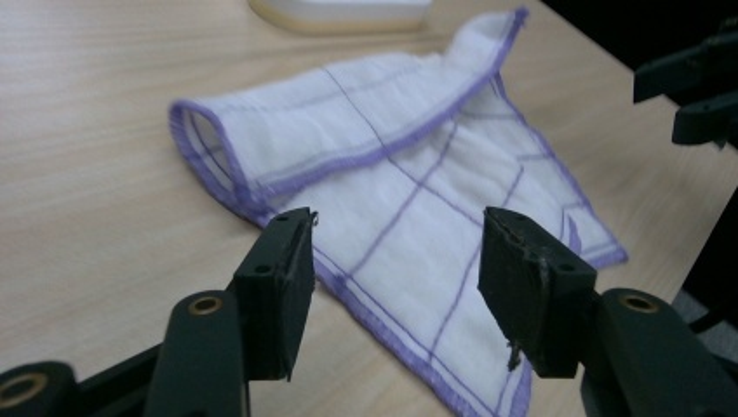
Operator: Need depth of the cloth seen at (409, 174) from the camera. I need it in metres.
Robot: 0.219 m
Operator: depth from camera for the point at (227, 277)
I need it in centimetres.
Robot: 14.7 cm
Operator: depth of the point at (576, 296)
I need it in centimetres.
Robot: 7.0 cm
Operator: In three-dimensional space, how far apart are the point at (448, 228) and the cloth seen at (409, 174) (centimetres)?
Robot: 3.9 cm
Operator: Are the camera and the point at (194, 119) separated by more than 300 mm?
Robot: no
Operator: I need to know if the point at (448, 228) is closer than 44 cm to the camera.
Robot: yes
